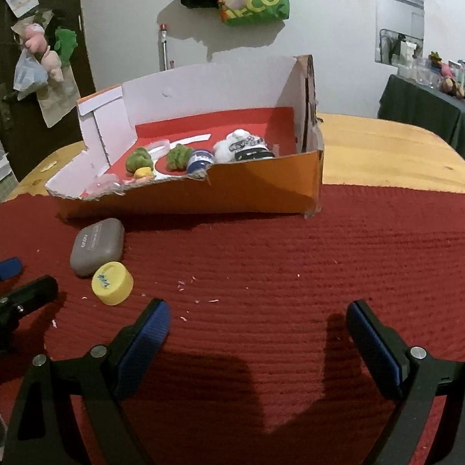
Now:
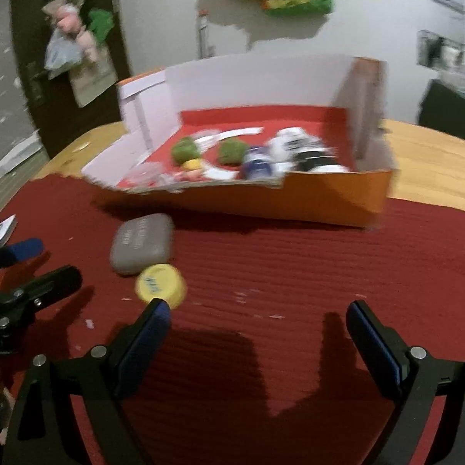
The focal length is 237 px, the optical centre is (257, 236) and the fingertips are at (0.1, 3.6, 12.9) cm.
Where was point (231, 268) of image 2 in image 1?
[175, 261]
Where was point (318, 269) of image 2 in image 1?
[256, 255]
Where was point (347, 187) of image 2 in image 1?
[275, 173]
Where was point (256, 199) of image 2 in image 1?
[194, 193]
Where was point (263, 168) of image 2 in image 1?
[203, 167]
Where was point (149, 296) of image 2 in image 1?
[103, 292]
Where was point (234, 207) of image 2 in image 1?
[176, 204]
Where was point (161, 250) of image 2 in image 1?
[112, 249]
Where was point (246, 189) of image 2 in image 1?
[182, 184]
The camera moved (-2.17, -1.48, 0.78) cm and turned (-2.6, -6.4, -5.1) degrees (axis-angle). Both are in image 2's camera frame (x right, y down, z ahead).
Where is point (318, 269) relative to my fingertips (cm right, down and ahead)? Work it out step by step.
Same point in image 1: (256, 255)
Lens distortion: small
With the camera's turn undone = (256, 255) rotated by (2.6, 6.4, 5.1) degrees = (281, 245)
Parallax in x = 281 - 318 = -37 px
Pixels from centre = 281 - 257 = 24 px
Depth = (focal length * move right - pixels from centre * move ahead) / parallax = (237 * (-2.17) - 24 * 0.78) / (-37) = (-514.29 - 18.72) / (-37) = -533.01 / (-37) = 14.4 cm
Right of the camera = (x - centre x) * depth / focal length = (318 - 257) * 14.4 / 237 = 3.7 cm
Down from the camera = (y - centre y) * depth / focal length = (269 - 236) * 14.4 / 237 = 2.0 cm
From the fingertips = (right, down, depth) - fingertips = (3.7, 2.0, 14.4) - (0.1, 3.6, 12.9) = (3.6, -1.6, 1.5) cm
If I closed now, would that point be between the fingertips? no
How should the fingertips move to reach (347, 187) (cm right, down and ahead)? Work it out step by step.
Same point in image 1: (275, 173)
Lens distortion: too large to triangulate
Depth by eye ≈ 12.8 cm
Right of the camera ≈ 5.2 cm
Down from the camera ≈ -2.8 cm
From the fingertips = (right, down, depth) - fingertips = (5.2, -2.8, 12.8) - (0.1, 3.6, 12.9) = (5.1, -6.4, -0.1) cm
If I closed now, would that point be between the fingertips? no
